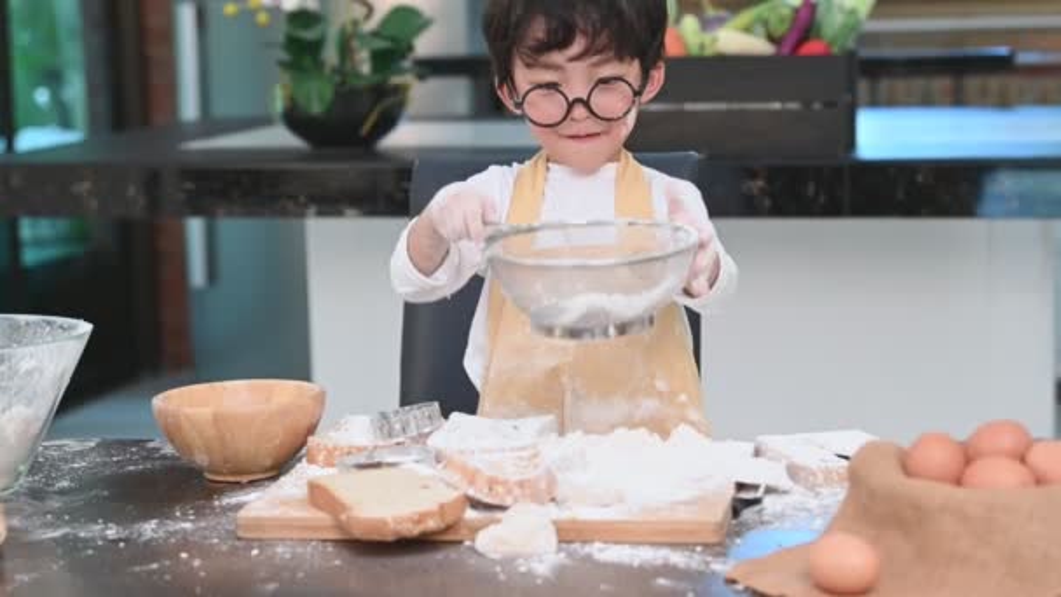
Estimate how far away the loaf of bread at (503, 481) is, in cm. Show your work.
Edges: (444, 475), (553, 473)
Actual size ≈ 8.9 cm
Size in pixels = sqrt((553 - 444)^2 + (475 - 473)^2) = 109 px
Focal length ≈ 2410 px
Distance = focal length * actual size / size in pixels = 2410 * 8.9 / 109 = 196.8 cm
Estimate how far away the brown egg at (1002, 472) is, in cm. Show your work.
Edges: (961, 478), (1035, 479)
Actual size ≈ 5.6 cm
Size in pixels = sqrt((1035 - 961)^2 + (479 - 478)^2) = 74 px
Distance = focal length * actual size / size in pixels = 2410 * 5.6 / 74 = 182.4 cm
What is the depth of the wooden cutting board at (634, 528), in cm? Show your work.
Edges: (238, 519), (732, 519)
Actual size ≈ 39.5 cm
Size in pixels = 732 - 238 = 494 px
Distance = focal length * actual size / size in pixels = 2410 * 39.5 / 494 = 192.7 cm
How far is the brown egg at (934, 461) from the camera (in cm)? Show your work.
Edges: (903, 458), (966, 458)
Actual size ≈ 4.9 cm
Size in pixels = 966 - 903 = 63 px
Distance = focal length * actual size / size in pixels = 2410 * 4.9 / 63 = 187.4 cm
